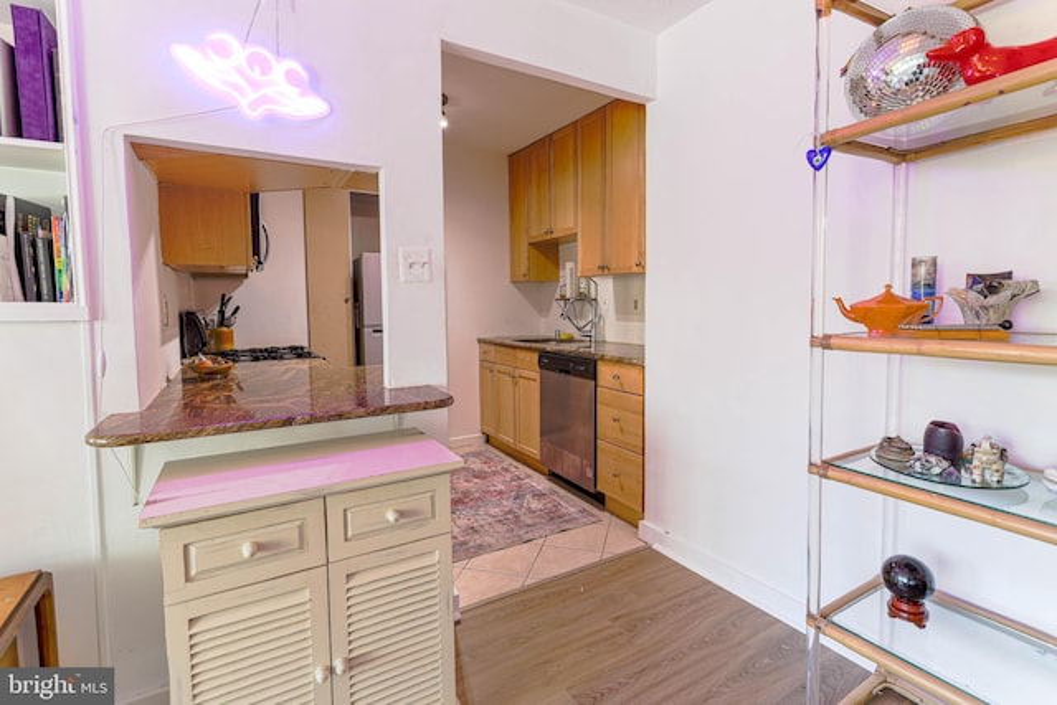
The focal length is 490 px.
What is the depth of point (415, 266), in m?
1.754
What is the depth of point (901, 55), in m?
1.152
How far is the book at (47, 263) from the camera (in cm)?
128.8
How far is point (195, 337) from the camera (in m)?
2.237
